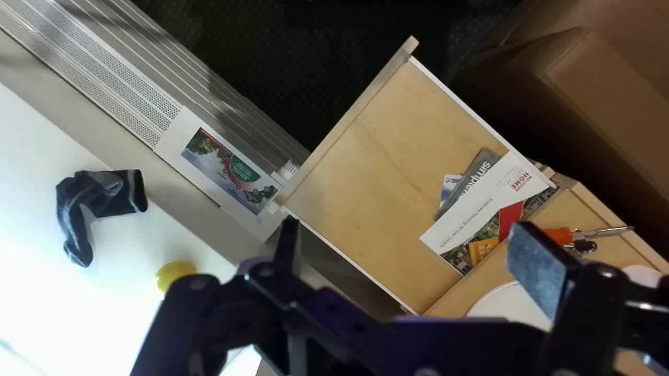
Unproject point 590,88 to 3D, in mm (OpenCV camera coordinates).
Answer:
(414, -165, 625)

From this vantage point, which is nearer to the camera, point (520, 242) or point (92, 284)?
point (520, 242)

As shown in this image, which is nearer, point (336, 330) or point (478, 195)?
point (336, 330)

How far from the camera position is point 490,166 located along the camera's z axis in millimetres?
647

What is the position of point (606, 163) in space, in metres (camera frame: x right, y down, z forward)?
(0.479, -0.047, 0.682)

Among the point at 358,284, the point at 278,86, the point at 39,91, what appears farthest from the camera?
the point at 278,86

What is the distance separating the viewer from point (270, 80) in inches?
53.08

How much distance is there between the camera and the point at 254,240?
83.8cm

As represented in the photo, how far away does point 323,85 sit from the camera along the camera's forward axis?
1.335 meters

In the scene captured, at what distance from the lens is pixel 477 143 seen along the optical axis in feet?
2.096

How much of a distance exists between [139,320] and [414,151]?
2.102 feet

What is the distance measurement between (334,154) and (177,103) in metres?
0.365

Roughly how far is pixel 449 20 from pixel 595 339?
133.8 centimetres

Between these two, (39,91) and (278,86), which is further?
(278,86)

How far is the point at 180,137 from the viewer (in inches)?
32.04

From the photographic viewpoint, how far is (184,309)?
9.7 centimetres

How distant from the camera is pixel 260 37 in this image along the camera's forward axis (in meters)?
1.314

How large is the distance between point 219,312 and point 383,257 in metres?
0.628

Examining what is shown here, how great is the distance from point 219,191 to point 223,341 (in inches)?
29.79

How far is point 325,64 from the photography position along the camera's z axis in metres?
1.316

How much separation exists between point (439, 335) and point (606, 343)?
1.35 inches

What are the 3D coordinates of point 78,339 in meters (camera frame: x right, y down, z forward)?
(-0.540, 0.315, 0.805)

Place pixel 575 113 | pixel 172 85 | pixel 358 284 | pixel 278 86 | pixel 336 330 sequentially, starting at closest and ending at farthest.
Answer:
pixel 336 330, pixel 575 113, pixel 172 85, pixel 358 284, pixel 278 86
